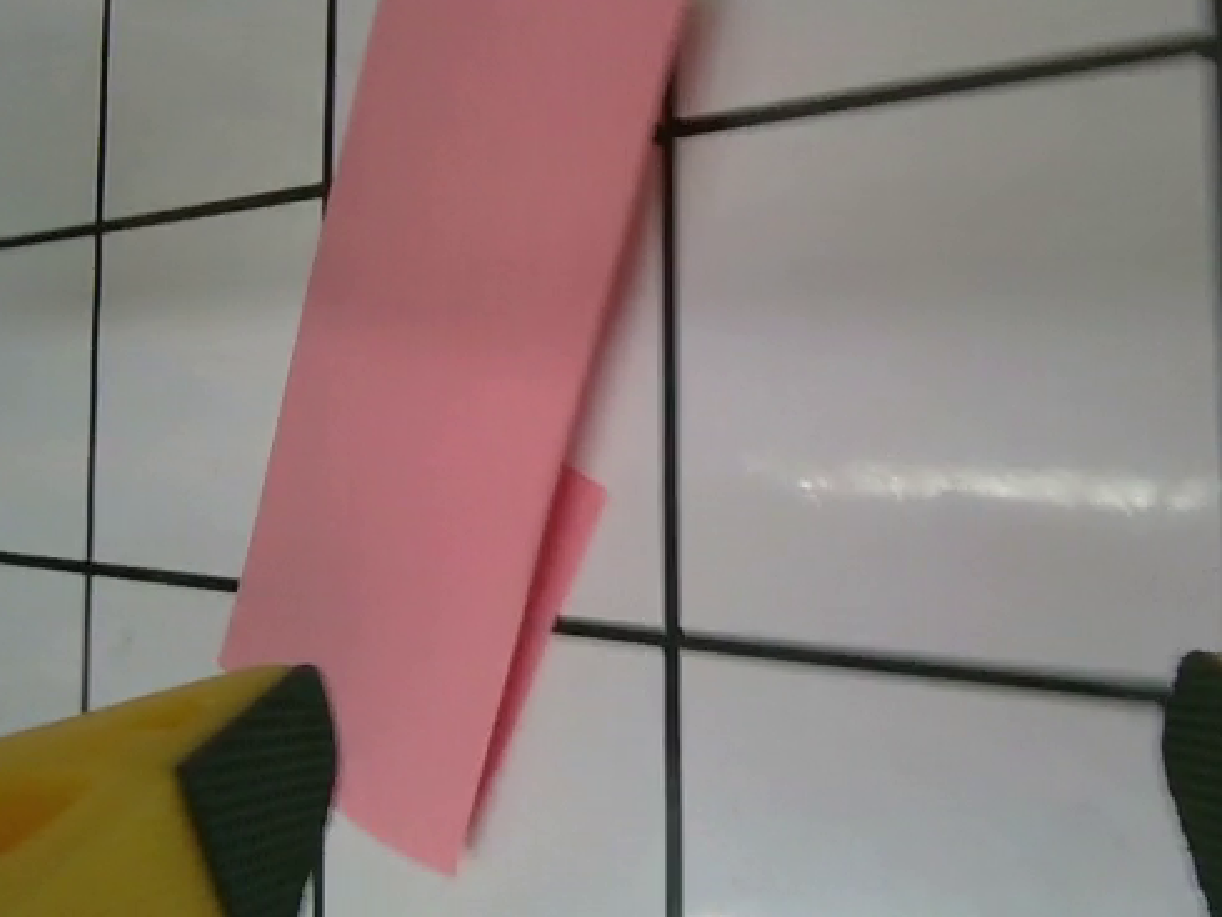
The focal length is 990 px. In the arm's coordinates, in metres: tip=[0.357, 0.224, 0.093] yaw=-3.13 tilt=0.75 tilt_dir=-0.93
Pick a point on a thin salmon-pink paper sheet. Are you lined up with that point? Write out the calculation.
Thin salmon-pink paper sheet: pixel (518, 61)
Spot straight below the gripper: (980, 602)
Offset right in the picture ≈ -0.095 m
Offset up in the picture ≈ 0.112 m
Picture right, in the arm's axes = (cos(yaw), sin(yaw)) = (cos(-3.13), sin(-3.13)) = (-1.000, -0.012)
Picture up, in the arm's axes = (-sin(yaw), cos(yaw)) = (0.012, -1.000)
Move = offset right × picture right + offset up × picture up = -0.095 × (-1.000, -0.012) + 0.112 × (0.012, -1.000) = (0.096, -0.111) m
Goal = tip + move = (0.357, 0.224) + (0.096, -0.111) = (0.453, 0.113) m
Distance to move = √(0.096² + (-0.111)²) = 0.147 m
Lined up (within 0.02 m)? 0.147 ≥ 0.02, so no
